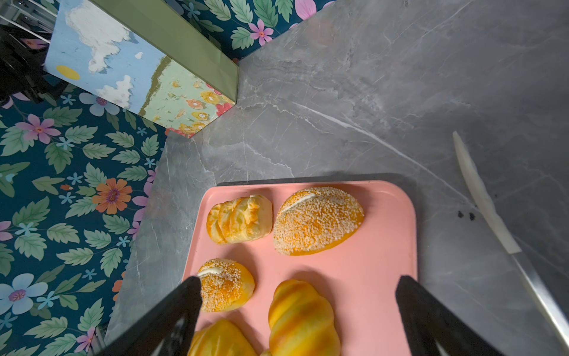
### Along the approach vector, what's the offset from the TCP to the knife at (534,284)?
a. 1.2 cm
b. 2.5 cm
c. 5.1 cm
b.

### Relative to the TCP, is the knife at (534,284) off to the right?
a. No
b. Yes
b.

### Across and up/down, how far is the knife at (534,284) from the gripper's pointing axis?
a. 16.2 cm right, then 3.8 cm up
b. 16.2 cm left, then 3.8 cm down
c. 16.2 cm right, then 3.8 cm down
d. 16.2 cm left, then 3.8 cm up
c.

